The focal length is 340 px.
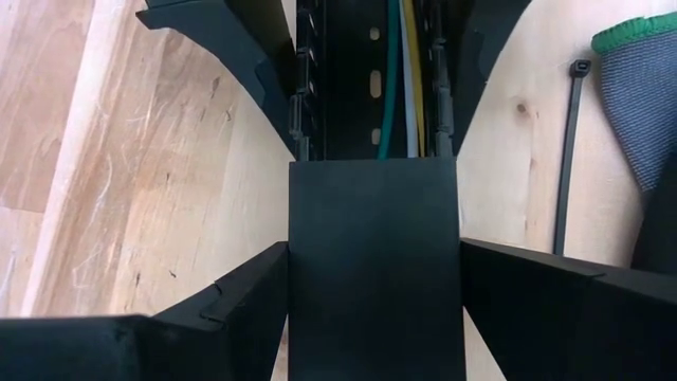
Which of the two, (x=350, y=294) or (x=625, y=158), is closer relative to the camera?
(x=350, y=294)

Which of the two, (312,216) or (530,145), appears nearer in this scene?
(312,216)

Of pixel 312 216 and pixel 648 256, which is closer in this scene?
pixel 312 216

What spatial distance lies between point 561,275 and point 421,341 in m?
0.043

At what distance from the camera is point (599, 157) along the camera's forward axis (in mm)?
144

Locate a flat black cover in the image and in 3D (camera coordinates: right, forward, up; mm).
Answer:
(376, 265), at (11, 98, -20)

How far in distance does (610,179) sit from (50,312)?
0.256m

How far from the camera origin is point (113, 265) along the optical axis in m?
0.159

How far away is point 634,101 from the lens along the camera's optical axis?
0.460ft

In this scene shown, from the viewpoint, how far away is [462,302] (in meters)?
0.099

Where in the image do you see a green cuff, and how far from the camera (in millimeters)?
[640, 85], 139 millimeters

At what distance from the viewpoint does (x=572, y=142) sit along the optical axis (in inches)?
5.76

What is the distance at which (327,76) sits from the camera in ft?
0.506

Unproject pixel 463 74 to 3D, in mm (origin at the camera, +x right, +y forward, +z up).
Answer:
(40, 110, 39)

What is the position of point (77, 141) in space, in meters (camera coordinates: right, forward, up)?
(-0.130, 0.169, 0.027)

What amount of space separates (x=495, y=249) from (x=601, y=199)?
0.297ft

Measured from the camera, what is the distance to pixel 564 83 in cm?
15.0

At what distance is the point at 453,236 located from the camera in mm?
97
